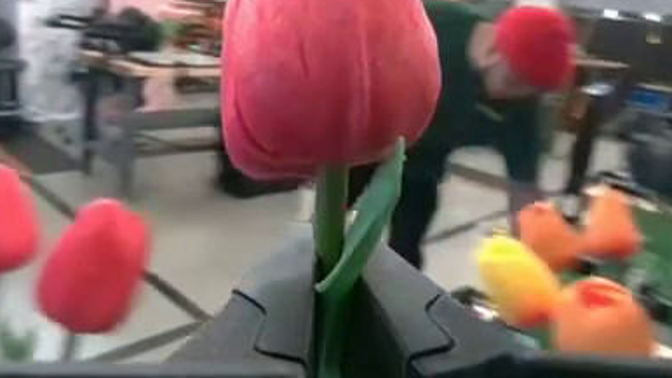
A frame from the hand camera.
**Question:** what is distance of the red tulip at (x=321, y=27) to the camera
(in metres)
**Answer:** about 0.079 metres

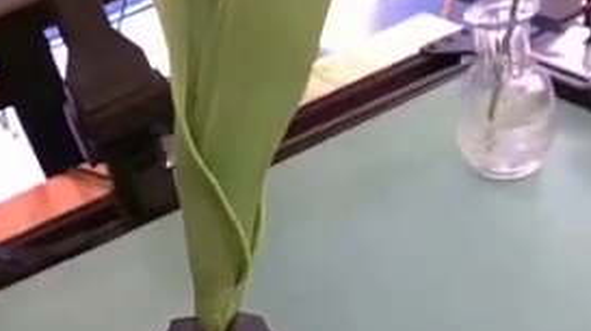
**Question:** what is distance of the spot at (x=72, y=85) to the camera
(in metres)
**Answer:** about 0.535 metres

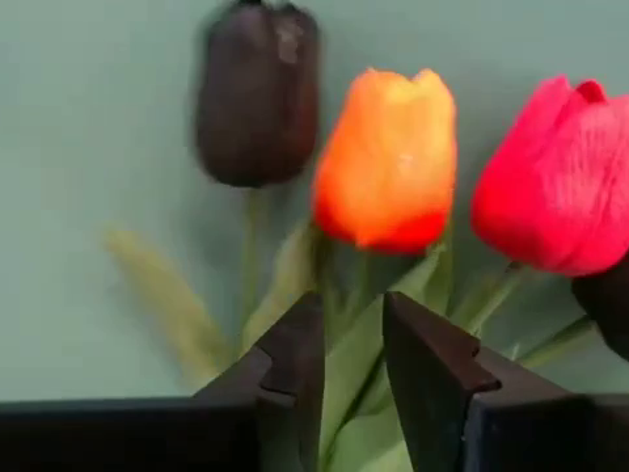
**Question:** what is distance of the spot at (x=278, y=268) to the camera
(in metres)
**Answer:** about 0.130 metres

